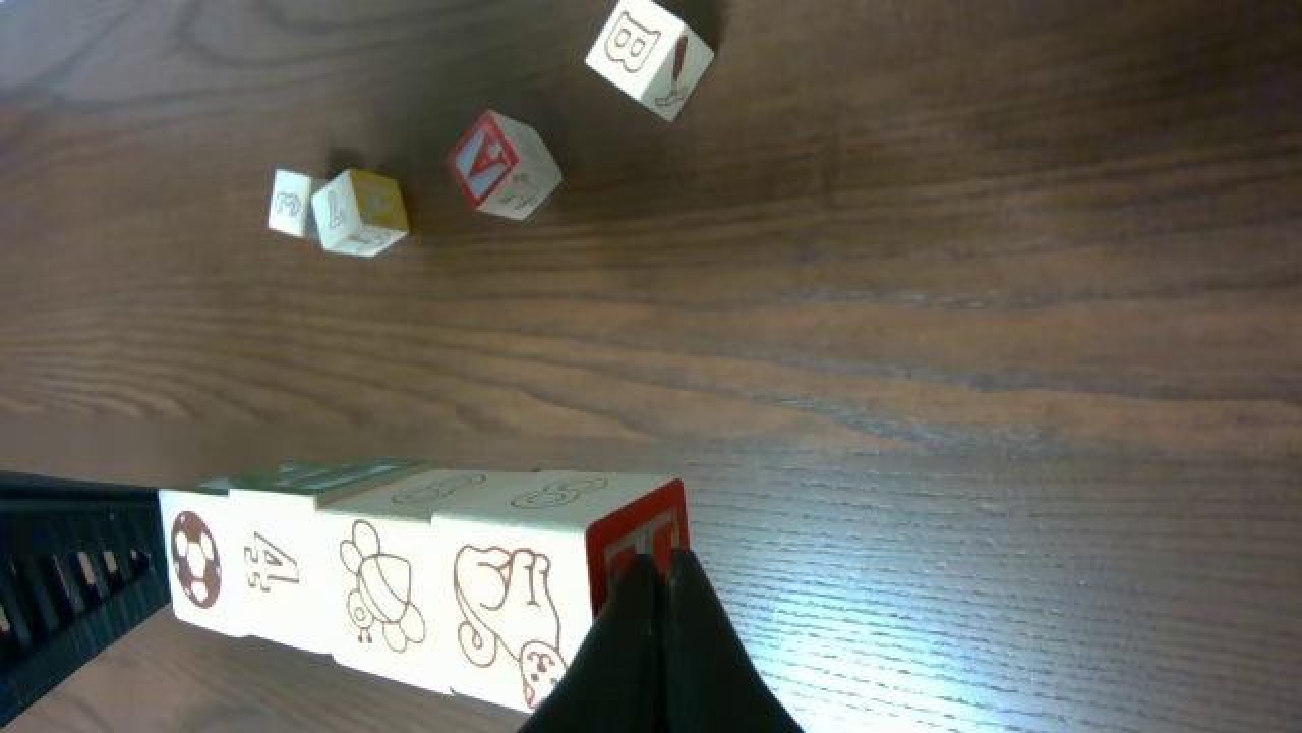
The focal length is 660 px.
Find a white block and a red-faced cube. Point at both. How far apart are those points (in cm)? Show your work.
White block: at (359, 212), depth ≈ 30.6 cm
Red-faced cube: at (503, 170), depth ≈ 26.4 cm
Offset in the image plane ≈ 7.7 cm
Depth offset = 30.6 - 26.4 = 4.2 cm
Distance = sqrt(offset in the image plane^2 + depth offset^2) = sqrt(7.7^2 + 4.2^2) = 8.8 cm
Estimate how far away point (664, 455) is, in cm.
26.6
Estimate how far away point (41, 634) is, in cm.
14.4
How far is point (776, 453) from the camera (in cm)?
24.4
